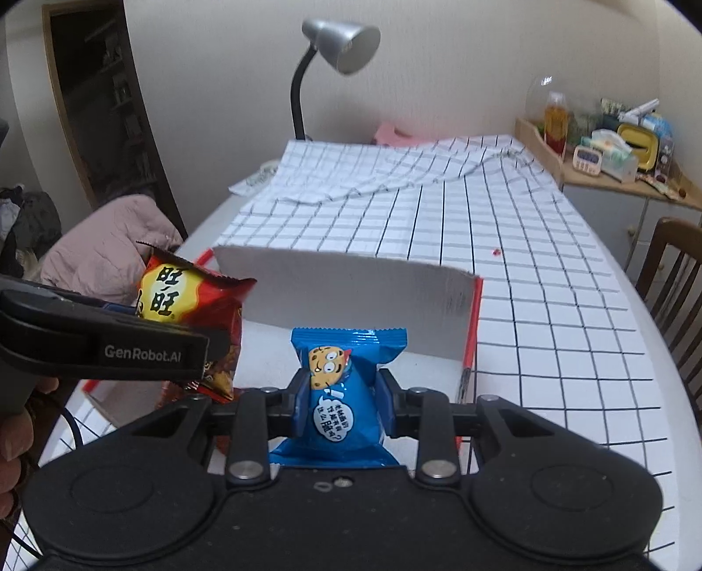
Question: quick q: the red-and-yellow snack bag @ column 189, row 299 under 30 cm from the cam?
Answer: Yes.

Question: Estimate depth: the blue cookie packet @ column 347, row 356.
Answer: The camera is 14.3 cm from the blue cookie packet @ column 347, row 356.

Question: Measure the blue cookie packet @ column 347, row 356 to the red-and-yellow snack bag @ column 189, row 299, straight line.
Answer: ~9.9 cm

